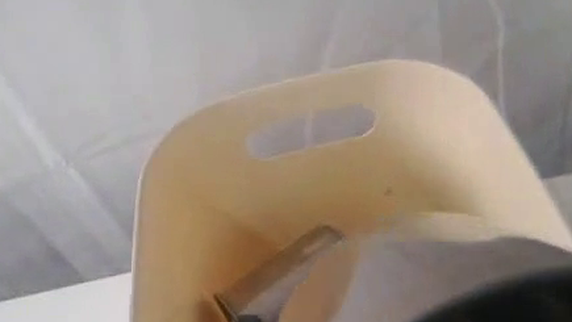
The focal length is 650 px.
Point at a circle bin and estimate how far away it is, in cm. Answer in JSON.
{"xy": [218, 208], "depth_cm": 38.5}
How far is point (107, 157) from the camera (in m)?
0.482
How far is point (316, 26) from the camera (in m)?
0.412
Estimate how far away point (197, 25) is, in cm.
40.3
